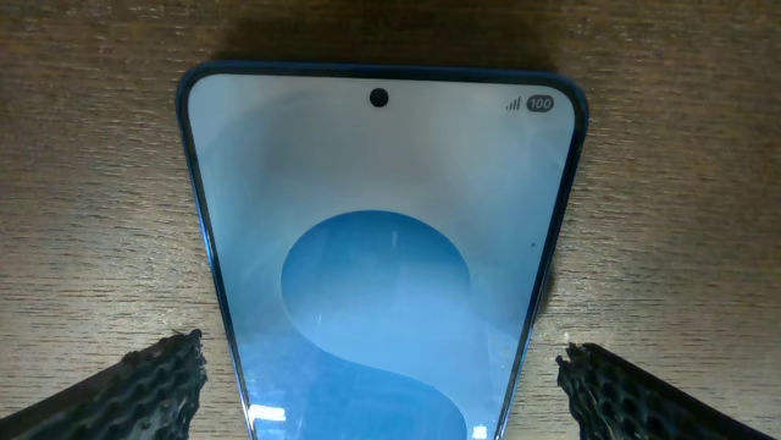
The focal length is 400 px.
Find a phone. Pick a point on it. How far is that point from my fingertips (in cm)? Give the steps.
Where the fingertips would meet: at (387, 361), depth ≈ 9.5 cm
Phone: at (383, 175), depth ≈ 8.0 cm
Ahead = object depth - fingertip depth = 8.0 - 9.5 = -1.5 cm
Right of the fingertips ≈ -0.1 cm
Down from the fingertips ≈ -4.3 cm
Distance = sqrt(ahead^2 + right^2 + down^2) = sqrt((-1.5)^2 + (-0.1)^2 + (-4.3)^2) = 4.6 cm
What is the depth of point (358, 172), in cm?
8.0
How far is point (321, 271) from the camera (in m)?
0.091
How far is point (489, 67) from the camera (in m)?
0.078
